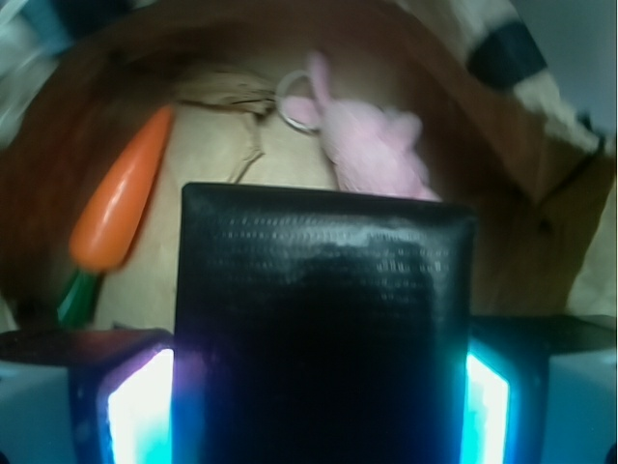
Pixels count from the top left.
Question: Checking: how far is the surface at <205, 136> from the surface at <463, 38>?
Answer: 14.1 cm

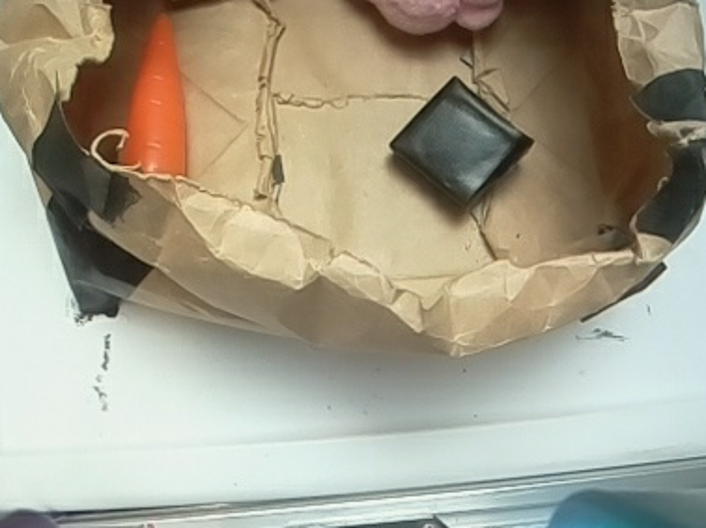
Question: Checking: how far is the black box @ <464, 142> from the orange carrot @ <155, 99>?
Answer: 14.3 cm

